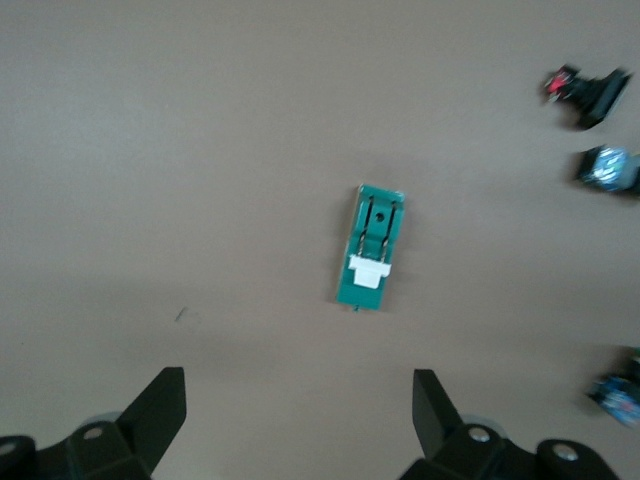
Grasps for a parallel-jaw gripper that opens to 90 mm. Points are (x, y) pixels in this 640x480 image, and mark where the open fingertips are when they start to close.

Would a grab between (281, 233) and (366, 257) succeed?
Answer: No

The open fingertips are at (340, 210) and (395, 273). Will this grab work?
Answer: Yes

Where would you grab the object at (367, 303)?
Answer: [[335, 240], [398, 253]]

